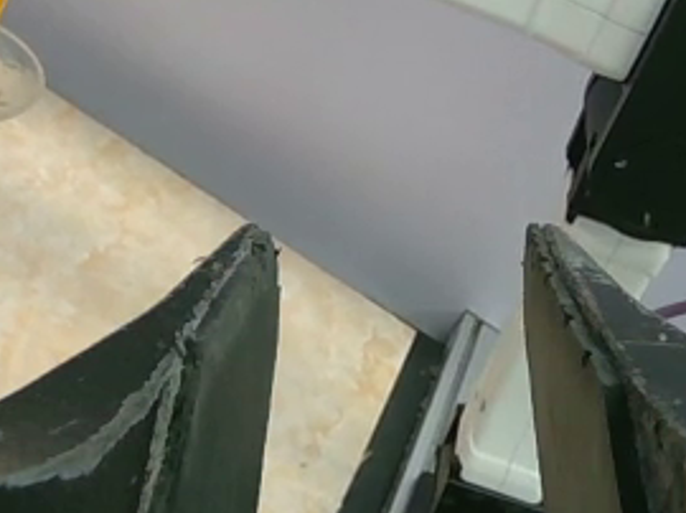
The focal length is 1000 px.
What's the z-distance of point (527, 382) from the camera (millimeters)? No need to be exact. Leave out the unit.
547

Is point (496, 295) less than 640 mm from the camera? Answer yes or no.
No.

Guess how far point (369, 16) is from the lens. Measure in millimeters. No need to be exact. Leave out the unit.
834

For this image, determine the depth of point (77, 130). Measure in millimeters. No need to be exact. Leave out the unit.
881

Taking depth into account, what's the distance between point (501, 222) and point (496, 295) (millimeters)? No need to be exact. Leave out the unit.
80

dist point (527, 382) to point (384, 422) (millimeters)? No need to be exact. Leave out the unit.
280

